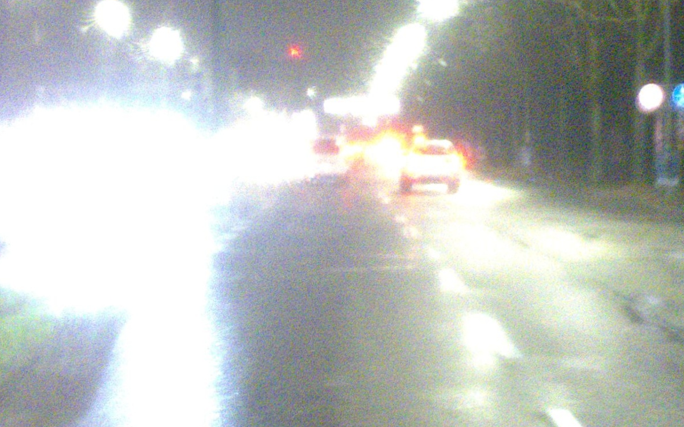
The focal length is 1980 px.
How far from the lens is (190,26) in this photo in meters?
42.2

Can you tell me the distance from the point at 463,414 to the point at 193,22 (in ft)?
102

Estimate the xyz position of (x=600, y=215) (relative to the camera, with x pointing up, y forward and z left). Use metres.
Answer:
(-0.07, 53.07, -6.94)

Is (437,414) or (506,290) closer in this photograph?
(437,414)

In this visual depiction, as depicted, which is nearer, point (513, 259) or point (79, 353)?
point (79, 353)

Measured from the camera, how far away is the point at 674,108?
5266cm

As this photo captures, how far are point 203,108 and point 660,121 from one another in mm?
15565

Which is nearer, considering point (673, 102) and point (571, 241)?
point (571, 241)

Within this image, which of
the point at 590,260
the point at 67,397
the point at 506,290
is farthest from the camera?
the point at 590,260

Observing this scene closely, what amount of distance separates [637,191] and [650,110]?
12.2ft

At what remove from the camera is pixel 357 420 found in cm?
1122

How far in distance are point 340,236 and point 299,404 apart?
100 feet

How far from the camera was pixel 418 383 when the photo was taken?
1294cm

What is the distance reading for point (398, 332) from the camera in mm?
16433

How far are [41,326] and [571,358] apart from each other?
3847mm

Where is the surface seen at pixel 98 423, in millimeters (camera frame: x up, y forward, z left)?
(-1189, 11304, 1385)

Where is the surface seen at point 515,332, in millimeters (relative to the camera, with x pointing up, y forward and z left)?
(-958, 16058, -1404)

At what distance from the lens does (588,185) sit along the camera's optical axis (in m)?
64.9

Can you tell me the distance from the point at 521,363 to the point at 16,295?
476cm

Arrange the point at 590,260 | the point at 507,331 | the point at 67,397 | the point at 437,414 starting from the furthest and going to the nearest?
the point at 590,260, the point at 507,331, the point at 67,397, the point at 437,414

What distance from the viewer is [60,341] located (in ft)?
46.3

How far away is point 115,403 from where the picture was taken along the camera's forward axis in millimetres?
11932

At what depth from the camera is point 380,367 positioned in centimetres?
1391
